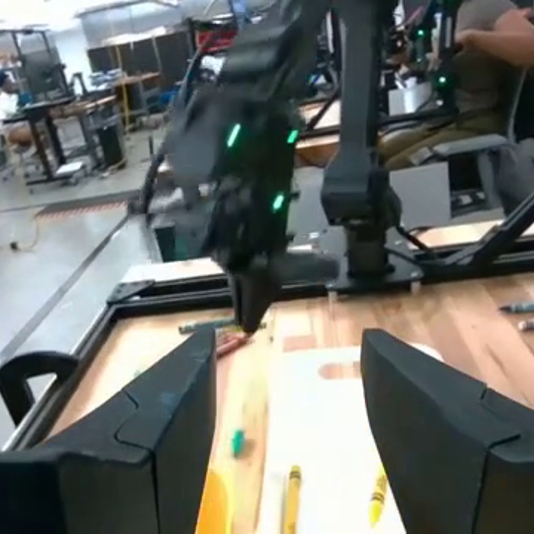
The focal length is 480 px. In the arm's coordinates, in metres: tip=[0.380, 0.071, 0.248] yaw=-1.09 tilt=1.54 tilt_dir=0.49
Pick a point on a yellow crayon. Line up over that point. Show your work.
Yellow crayon: pixel (376, 506)
Spot straight below the gripper: below the picture
Offset right in the picture ≈ 0.038 m
Offset up in the picture ≈ 0.172 m
Picture right, in the arm's axes = (cos(yaw), sin(yaw)) = (cos(-1.09), sin(-1.09)) = (0.462, -0.887)
Picture up, in the arm's axes = (-sin(yaw), cos(yaw)) = (0.887, 0.462)
Move = offset right · picture right + offset up · picture up = 0.038 · (0.462, -0.887) + 0.172 · (0.887, 0.462) = (0.170, 0.046) m
Target = tip + move = (0.380, 0.071) + (0.170, 0.046) = (0.550, 0.117) m
Distance to move = √(0.170² + 0.046²) = 0.176 m
Already lined up (within 0.02 m)? 0.176 ≥ 0.02, so no
